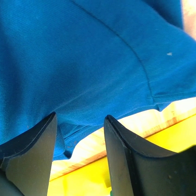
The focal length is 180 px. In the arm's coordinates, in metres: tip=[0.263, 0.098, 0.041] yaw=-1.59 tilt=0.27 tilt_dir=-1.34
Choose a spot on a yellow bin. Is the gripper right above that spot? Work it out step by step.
Yellow bin: pixel (194, 130)
Spot straight below the gripper: (73, 98)
Offset right in the image: about 0.171 m
Offset up in the image: about -0.100 m
Image right, in the arm's axes = (cos(yaw), sin(yaw)) = (cos(-1.59), sin(-1.59)) = (-0.019, -1.000)
Image up, in the arm's axes = (-sin(yaw), cos(yaw)) = (1.000, -0.019)
Move = offset right * image right + offset up * image up = 0.171 * (-0.019, -1.000) + (-0.100) * (1.000, -0.019) = (-0.103, -0.169) m
New position = tip + move = (0.263, 0.098) + (-0.103, -0.169) = (0.160, -0.071) m
Length of the move = sqrt((-0.103)^2 + (-0.169)^2) = 0.198 m
Lined up (within 0.02 m)? 0.198 >= 0.02, so no
